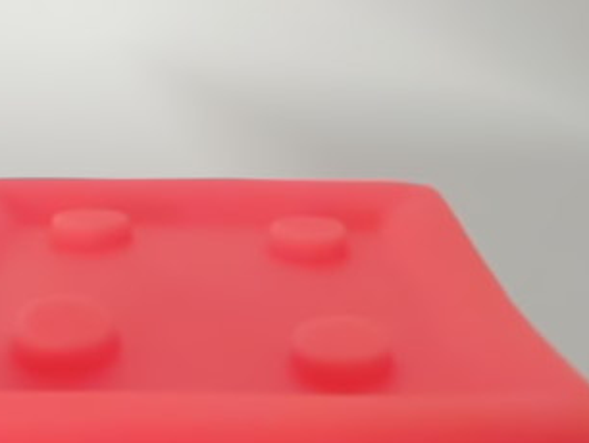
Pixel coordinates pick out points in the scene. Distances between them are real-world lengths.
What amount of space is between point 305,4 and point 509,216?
2.17 inches

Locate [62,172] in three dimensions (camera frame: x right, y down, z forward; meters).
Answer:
(-0.043, -0.009, 0.176)

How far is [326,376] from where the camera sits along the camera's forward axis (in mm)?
70

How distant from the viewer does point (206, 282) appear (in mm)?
84

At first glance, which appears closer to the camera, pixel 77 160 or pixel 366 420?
pixel 366 420

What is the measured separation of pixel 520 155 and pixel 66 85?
8.4 cm

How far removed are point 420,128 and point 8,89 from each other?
75mm

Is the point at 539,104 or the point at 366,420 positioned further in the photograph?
the point at 539,104

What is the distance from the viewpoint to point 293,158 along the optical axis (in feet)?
0.59

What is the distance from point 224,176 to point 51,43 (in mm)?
39

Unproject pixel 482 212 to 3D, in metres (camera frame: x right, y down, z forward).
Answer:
(0.035, -0.002, 0.186)

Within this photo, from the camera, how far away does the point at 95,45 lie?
0.17 meters

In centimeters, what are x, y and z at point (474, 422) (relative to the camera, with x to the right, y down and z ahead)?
(1.2, 1.4, 6.8)

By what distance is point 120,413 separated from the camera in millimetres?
65

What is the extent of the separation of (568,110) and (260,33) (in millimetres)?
57

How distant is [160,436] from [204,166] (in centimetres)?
11.7

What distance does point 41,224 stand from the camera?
3.72 inches

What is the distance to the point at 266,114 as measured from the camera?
6.96 inches

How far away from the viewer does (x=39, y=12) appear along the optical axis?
168 mm

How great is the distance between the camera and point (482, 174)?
0.602 ft
